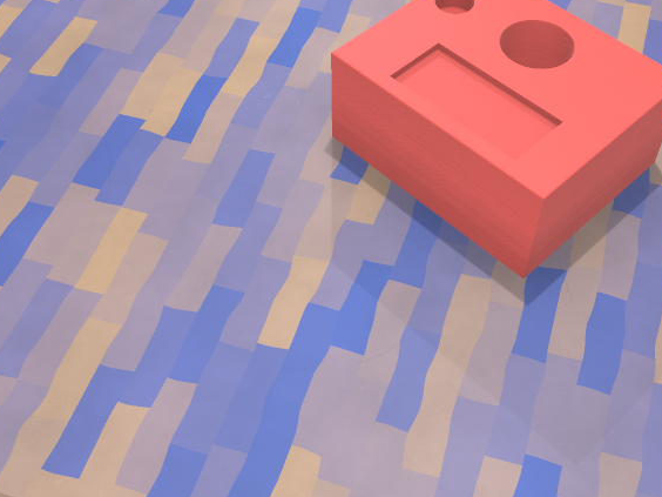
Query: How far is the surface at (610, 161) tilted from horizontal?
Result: ~90 deg.
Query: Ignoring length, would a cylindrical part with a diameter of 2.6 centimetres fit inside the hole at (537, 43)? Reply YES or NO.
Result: YES.
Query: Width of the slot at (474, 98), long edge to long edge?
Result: ~3.9 centimetres.
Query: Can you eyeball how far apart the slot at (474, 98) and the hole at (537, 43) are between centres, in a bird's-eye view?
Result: ~5.8 centimetres.
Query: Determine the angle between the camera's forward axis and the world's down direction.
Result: ~38 deg.
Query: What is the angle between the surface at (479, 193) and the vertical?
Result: ~0 deg.
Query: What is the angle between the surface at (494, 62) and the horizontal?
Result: ~0 deg.
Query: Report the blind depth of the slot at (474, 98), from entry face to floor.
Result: ~0.4 centimetres.
